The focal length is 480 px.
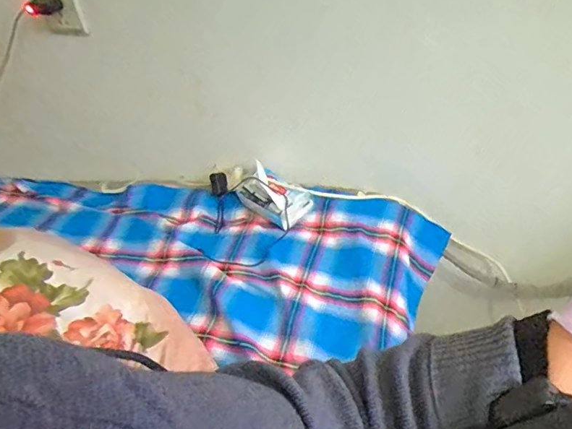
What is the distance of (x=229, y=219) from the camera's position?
1030 mm

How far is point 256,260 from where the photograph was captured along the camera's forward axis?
909 millimetres

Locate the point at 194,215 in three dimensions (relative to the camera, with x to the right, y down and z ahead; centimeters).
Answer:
(-19.6, 0.4, 104.7)

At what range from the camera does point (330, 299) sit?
2.756 ft

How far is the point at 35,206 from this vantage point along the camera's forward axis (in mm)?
1135

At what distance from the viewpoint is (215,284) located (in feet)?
2.841

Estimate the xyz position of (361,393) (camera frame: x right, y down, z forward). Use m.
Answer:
(0.046, 0.109, 0.285)

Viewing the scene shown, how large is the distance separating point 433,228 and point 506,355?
763mm

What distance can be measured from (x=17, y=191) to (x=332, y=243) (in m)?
0.789

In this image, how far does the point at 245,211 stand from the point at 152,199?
0.760ft

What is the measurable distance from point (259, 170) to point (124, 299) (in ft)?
1.423

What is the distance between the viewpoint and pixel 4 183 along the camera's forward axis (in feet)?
3.922

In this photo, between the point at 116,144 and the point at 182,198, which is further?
the point at 116,144

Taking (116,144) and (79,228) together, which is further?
(116,144)

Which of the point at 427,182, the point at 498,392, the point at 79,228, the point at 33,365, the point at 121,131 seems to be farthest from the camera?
the point at 121,131

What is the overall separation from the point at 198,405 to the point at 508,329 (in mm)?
180

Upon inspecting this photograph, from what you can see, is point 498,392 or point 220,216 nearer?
point 498,392

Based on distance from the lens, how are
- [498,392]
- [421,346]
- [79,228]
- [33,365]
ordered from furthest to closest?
[79,228] → [421,346] → [498,392] → [33,365]

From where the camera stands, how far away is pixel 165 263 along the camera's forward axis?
947mm

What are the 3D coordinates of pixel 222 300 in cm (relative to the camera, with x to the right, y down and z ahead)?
(-11.1, 15.3, 84.0)

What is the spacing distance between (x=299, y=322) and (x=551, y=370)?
22.23 inches

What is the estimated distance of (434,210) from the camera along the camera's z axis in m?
0.988

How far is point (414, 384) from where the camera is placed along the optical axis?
0.912ft
